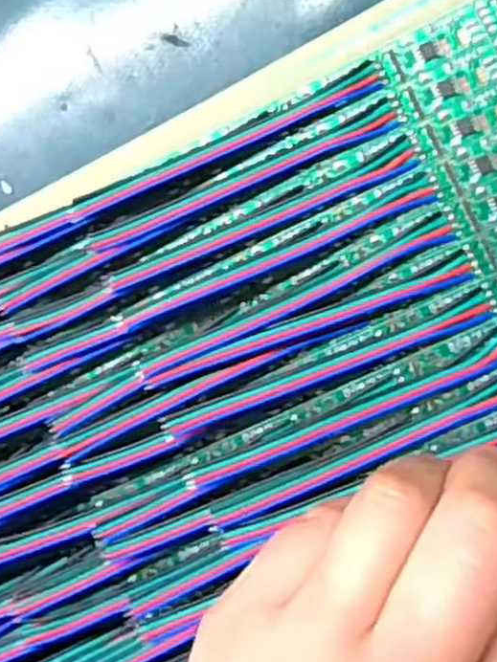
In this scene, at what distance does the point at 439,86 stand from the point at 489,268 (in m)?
0.053

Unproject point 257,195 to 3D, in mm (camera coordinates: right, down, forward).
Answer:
(2, -41, 222)

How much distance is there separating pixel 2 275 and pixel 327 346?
9.8cm

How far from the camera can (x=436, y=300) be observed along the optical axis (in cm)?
21.7

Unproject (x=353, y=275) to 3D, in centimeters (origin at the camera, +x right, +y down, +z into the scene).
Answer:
(3.0, -1.7, 22.0)

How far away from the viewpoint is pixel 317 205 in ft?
0.720

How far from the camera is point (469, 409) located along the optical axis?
0.220 meters

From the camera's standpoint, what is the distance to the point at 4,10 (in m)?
0.238

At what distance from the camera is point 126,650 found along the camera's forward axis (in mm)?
236

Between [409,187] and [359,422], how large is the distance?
69mm

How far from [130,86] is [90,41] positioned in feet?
0.064

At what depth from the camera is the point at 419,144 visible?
213mm

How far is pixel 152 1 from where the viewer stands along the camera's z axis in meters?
0.231

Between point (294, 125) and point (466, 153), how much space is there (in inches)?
1.95

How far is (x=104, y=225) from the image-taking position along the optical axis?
0.221 metres

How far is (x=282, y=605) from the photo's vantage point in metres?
0.170

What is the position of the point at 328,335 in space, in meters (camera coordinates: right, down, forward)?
(0.023, 0.000, 0.224)
